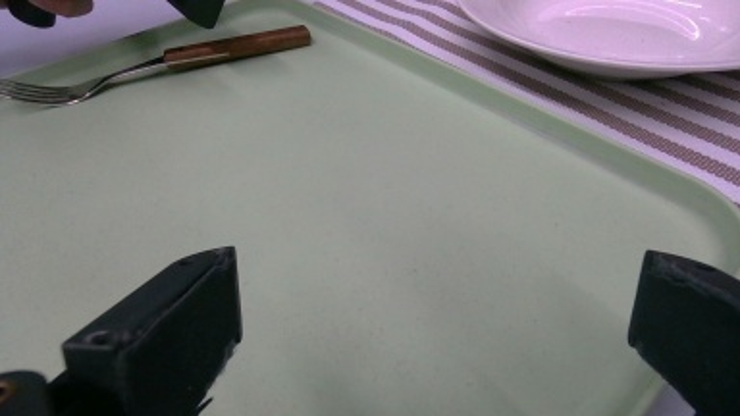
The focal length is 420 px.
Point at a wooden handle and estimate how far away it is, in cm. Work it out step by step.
Position in the image: (207, 52)
Endpoints: (166, 61), (308, 33)
Size in the image = √((308 - 166)² + (61 - 33)²) = 145 px
Real size ≈ 9.7 cm
Distance from the camera = focal length · real size / size in the image = 420 · 9.7 / 145 = 28.1 cm
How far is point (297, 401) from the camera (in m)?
0.13
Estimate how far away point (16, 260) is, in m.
0.18
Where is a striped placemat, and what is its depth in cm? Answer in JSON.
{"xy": [712, 122], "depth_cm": 21.5}
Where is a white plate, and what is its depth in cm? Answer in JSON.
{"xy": [619, 39], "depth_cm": 26.5}
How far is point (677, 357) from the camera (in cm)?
7.7
